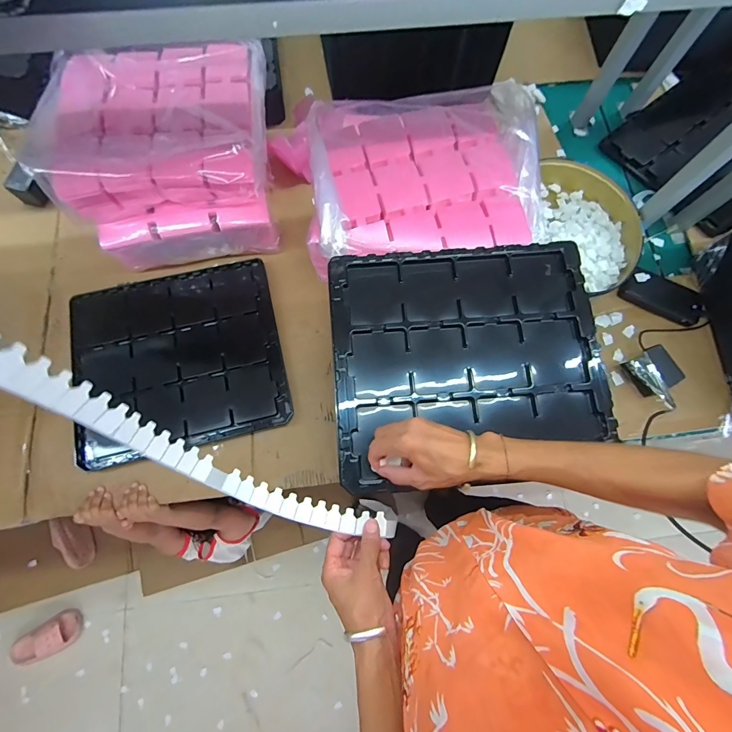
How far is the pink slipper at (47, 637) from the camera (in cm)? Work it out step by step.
Edges: (12, 661), (83, 617)
Actual size across the view ≈ 27.2 cm
Size in the image = √((83 - 12)² + (661 - 617)²) = 84 px
Focal length ≈ 360 px
Distance = focal length × actual size / size in the image = 360 × 27.2 / 84 = 116.6 cm
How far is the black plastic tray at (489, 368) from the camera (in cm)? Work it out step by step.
Edges: (333, 372), (606, 374)
Actual size across the view ≈ 38.5 cm
Size in the image = √((606 - 333)² + (374 - 372)²) = 273 px
Distance = focal length × actual size / size in the image = 360 × 38.5 / 273 = 50.8 cm
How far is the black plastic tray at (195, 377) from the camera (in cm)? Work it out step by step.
Edges: (73, 382), (279, 339)
Actual size across the view ≈ 40.0 cm
Size in the image = √((279 - 73)² + (382 - 339)²) = 210 px
Distance = focal length × actual size / size in the image = 360 × 40.0 / 210 = 68.6 cm
